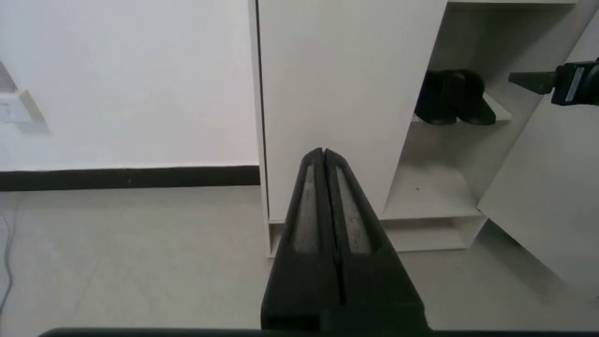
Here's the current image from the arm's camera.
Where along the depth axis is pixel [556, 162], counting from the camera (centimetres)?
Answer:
43.9
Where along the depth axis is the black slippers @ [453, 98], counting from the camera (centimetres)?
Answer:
49.8
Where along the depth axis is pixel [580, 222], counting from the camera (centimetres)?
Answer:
42.8
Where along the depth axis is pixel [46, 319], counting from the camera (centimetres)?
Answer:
53.9
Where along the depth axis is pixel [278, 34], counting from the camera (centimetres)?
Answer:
34.3
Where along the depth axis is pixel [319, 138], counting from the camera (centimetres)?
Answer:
44.0
